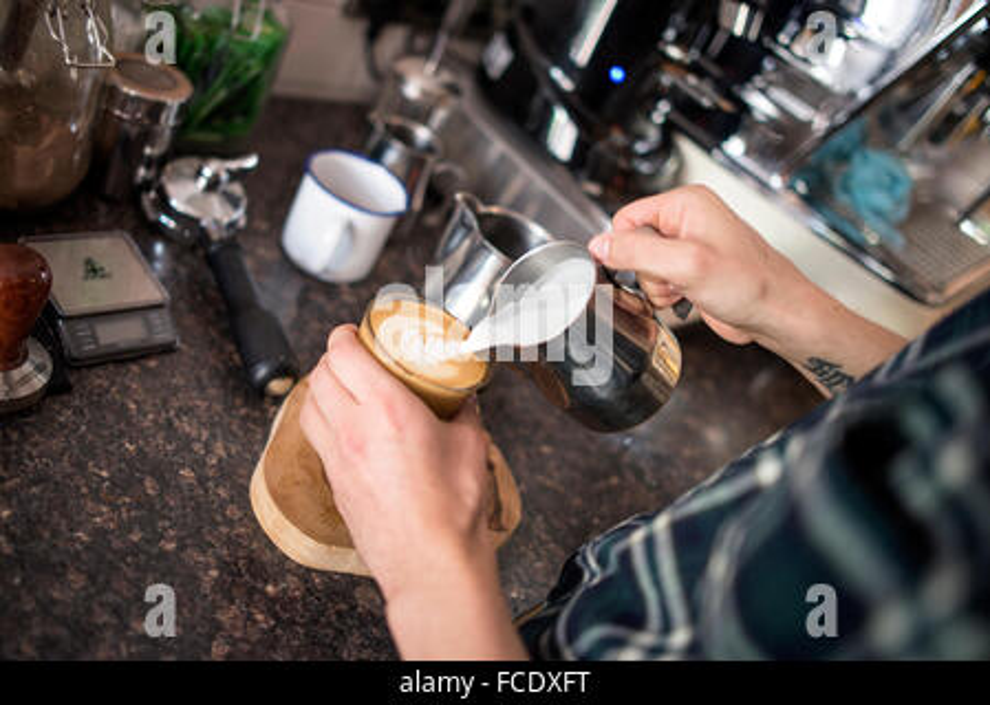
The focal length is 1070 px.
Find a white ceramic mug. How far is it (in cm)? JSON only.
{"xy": [342, 214], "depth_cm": 81.0}
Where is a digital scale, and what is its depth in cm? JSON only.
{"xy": [104, 298], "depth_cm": 71.5}
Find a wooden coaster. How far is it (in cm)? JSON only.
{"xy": [311, 496], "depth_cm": 66.7}
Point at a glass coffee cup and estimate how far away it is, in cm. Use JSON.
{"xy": [424, 351], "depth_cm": 65.8}
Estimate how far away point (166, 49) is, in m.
0.827
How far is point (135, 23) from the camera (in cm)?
82.6
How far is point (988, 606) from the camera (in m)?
0.421
